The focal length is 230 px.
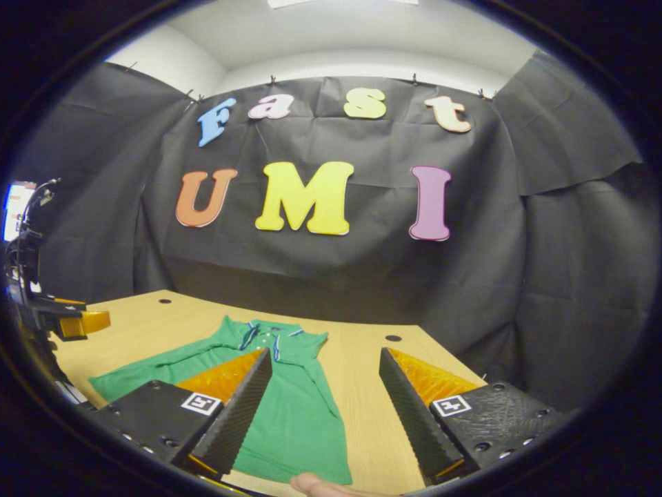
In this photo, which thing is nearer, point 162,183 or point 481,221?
point 481,221

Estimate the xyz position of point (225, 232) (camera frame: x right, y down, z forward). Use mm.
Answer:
(-422, -73, 807)

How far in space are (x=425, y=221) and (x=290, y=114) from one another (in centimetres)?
82.7

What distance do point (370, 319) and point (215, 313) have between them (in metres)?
0.578

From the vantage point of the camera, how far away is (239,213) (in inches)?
32.22

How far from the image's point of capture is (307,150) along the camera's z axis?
0.831m

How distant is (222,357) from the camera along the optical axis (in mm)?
404

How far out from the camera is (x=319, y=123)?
84.1 centimetres

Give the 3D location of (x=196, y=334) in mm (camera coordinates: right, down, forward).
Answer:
(-382, 274, 496)

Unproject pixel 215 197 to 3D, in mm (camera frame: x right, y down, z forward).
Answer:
(-500, -257, 839)

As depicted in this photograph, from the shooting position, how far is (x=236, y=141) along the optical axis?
2.873 ft

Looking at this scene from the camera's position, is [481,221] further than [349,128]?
No

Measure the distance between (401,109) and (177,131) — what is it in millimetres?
1272

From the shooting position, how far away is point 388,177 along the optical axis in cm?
76.3

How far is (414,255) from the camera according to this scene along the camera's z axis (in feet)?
2.362

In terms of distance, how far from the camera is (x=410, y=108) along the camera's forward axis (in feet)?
2.554

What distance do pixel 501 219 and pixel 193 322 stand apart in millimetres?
1169

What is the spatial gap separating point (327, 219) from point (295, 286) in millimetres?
291

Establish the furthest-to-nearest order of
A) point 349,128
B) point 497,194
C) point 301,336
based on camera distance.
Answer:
point 349,128
point 497,194
point 301,336

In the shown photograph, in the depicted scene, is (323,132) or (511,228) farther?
(323,132)

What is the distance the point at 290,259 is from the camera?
2.525ft

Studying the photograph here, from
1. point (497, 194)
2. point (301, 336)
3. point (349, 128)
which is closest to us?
point (301, 336)

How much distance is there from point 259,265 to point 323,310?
0.302 m
